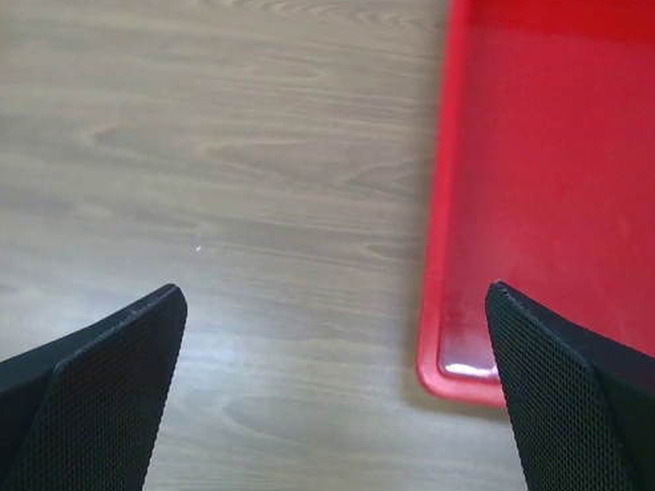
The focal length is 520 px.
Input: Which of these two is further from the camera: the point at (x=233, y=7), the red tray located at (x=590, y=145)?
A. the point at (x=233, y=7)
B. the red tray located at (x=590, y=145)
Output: A. the point at (x=233, y=7)
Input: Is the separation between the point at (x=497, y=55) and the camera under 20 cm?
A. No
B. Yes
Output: A. No
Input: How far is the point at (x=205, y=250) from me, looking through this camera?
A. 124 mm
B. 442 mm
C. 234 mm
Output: B. 442 mm
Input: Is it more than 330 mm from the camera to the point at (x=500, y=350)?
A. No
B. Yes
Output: A. No
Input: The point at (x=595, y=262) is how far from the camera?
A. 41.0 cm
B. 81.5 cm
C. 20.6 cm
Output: A. 41.0 cm
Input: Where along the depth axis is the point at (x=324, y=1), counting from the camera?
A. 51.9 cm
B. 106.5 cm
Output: A. 51.9 cm
